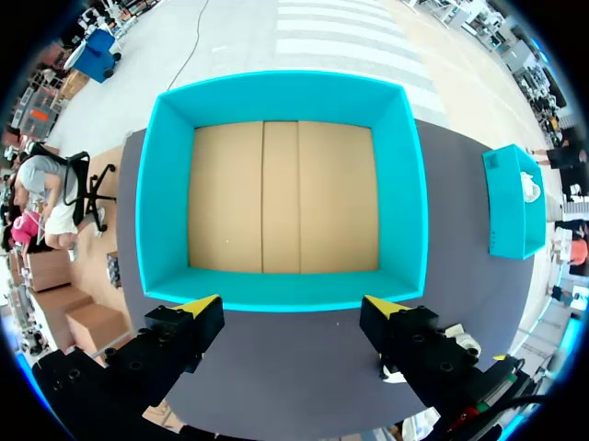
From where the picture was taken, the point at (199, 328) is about 7.7 cm away.
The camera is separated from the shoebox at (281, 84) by 22.2 cm.
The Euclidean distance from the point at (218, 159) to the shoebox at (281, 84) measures 17.8 cm.
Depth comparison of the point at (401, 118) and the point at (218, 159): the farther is the point at (218, 159).
